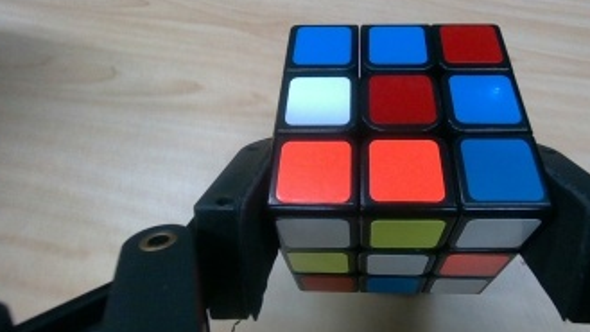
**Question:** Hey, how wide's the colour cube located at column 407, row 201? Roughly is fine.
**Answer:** 5 cm, roughly.

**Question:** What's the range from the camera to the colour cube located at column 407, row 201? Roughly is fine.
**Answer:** Depth: 7 cm.

